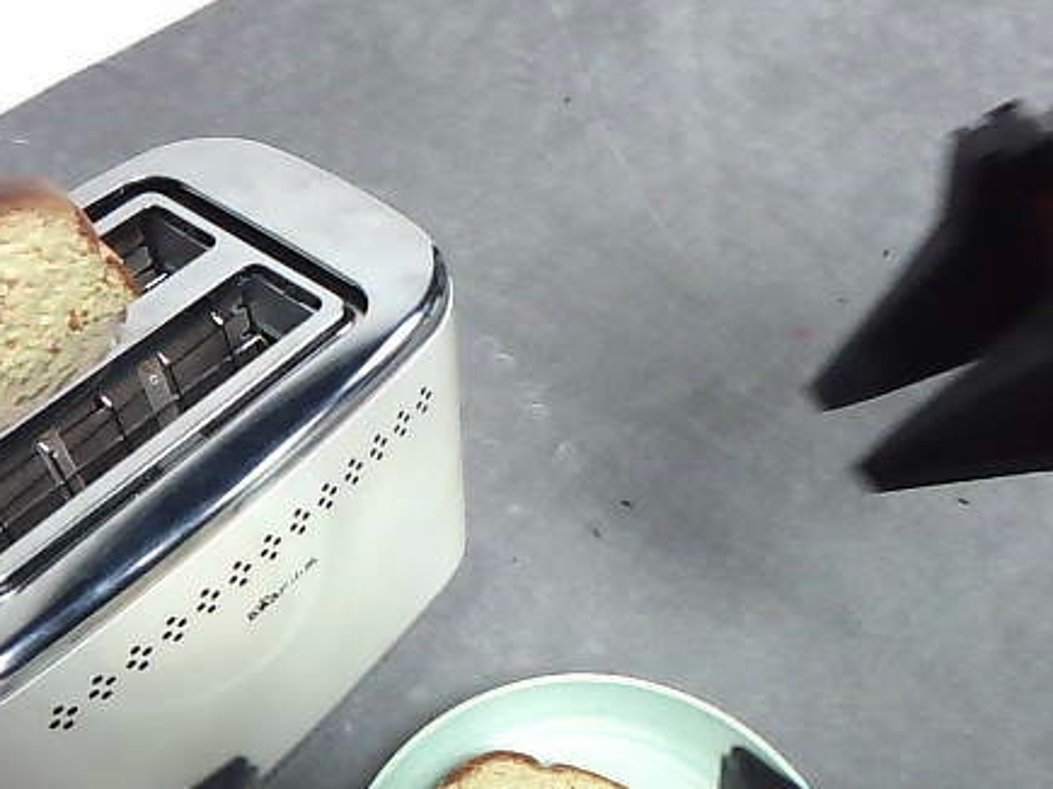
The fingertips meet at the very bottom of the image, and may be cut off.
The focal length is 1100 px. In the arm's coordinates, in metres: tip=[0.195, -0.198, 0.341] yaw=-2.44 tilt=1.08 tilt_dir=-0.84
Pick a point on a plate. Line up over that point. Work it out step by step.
Plate: pixel (637, 734)
Spot straight below the gripper: below the picture
Offset right in the picture ≈ 0.044 m
Offset up in the picture ≈ 0.183 m
Picture right, in the arm's axes = (cos(yaw), sin(yaw)) = (cos(-2.44), sin(-2.44)) = (-0.764, -0.645)
Picture up, in the arm's axes = (-sin(yaw), cos(yaw)) = (0.645, -0.764)
Move = offset right * picture right + offset up * picture up = 0.044 * (-0.764, -0.645) + 0.183 * (0.645, -0.764) = (0.084, -0.168) m
Target = tip + move = (0.195, -0.198) + (0.084, -0.168) = (0.279, -0.366) m
Distance to move = sqrt(0.084^2 + (-0.168)^2) = 0.188 m
Lined up to begin with (within 0.02 m)? 0.188 >= 0.02, so no
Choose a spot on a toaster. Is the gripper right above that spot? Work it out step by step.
Toaster: pixel (47, 628)
Spot straight below the gripper: below the picture
Offset right in the picture ≈ -0.131 m
Offset up in the picture ≈ 0.118 m
Picture right, in the arm's axes = (cos(yaw), sin(yaw)) = (cos(-2.44), sin(-2.44)) = (-0.764, -0.645)
Picture up, in the arm's axes = (-sin(yaw), cos(yaw)) = (0.645, -0.764)
Move = offset right * picture right + offset up * picture up = -0.131 * (-0.764, -0.645) + 0.118 * (0.645, -0.764) = (0.176, -0.006) m
Target = tip + move = (0.195, -0.198) + (0.176, -0.006) = (0.371, -0.204) m
Distance to move = sqrt(0.176^2 + (-0.006)^2) = 0.176 m
Lined up (within 0.02 m)? 0.176 >= 0.02, so no
